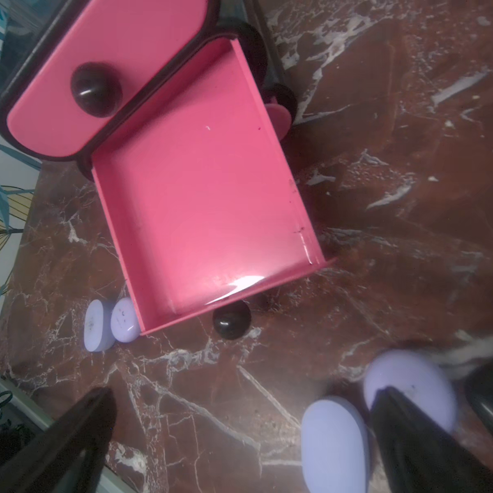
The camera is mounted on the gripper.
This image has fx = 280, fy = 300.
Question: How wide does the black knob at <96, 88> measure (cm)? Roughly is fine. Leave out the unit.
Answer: 3

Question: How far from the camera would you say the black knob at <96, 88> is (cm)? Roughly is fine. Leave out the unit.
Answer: 17

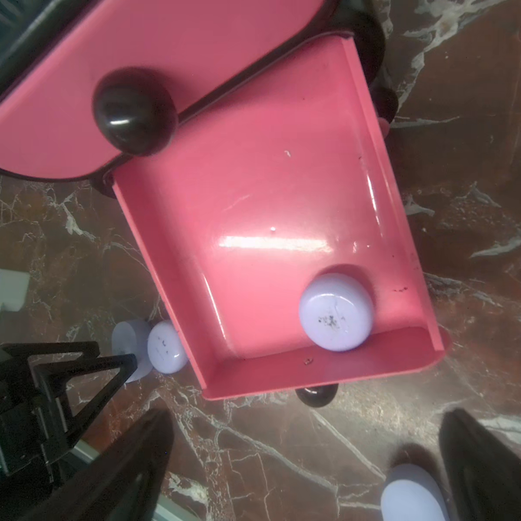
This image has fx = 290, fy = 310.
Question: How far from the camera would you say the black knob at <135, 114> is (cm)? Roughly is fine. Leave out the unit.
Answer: 11

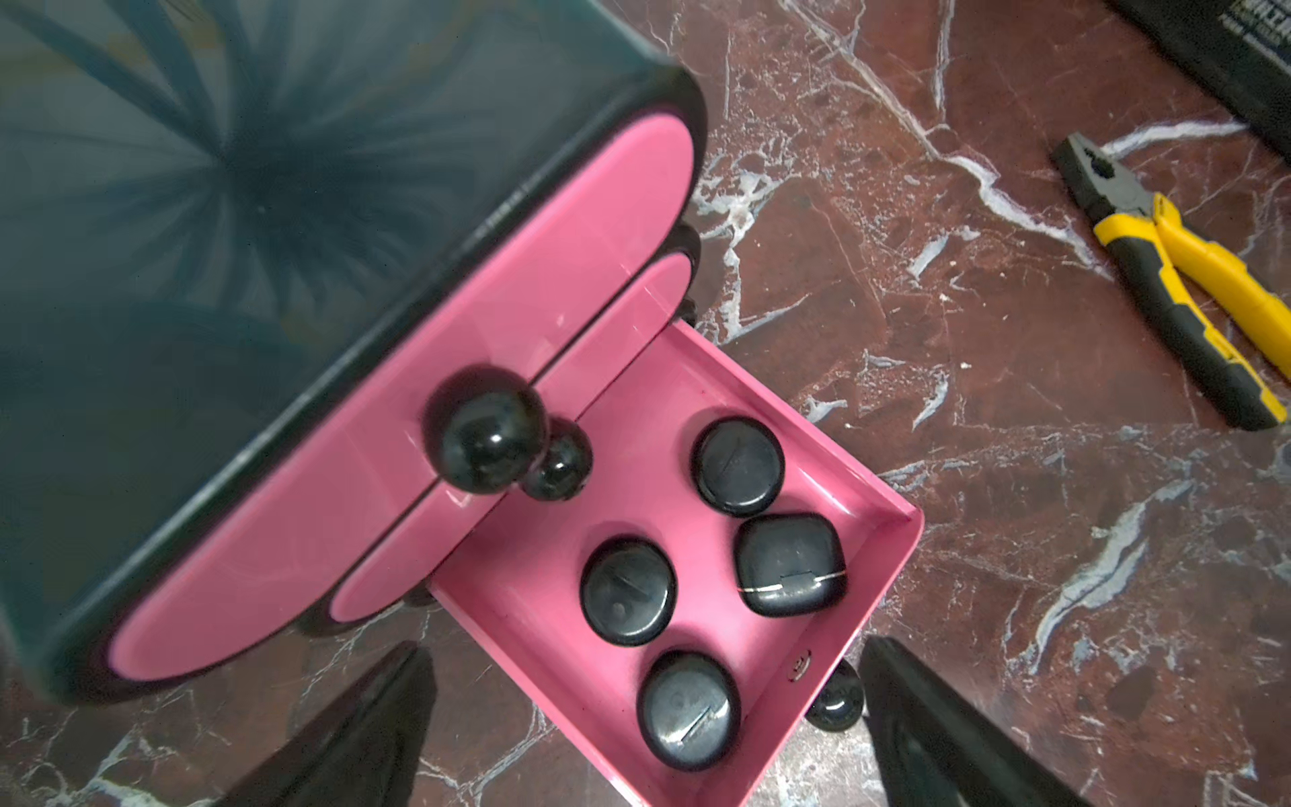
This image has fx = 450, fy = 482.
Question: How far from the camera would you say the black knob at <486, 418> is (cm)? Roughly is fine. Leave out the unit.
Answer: 10

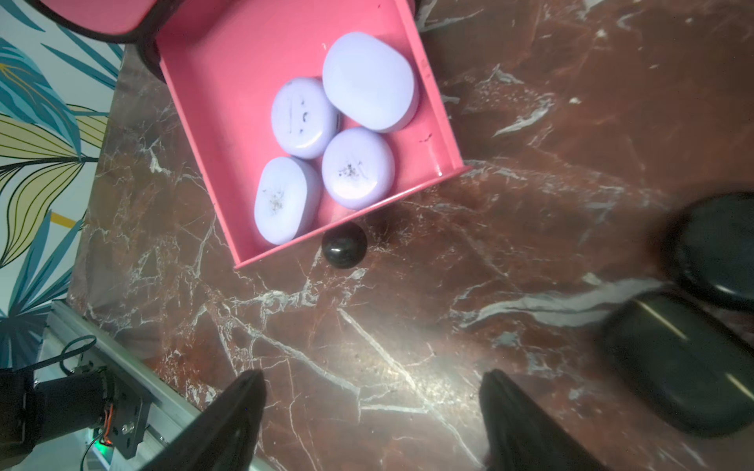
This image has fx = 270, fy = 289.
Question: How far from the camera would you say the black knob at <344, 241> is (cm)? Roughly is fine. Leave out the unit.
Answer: 17

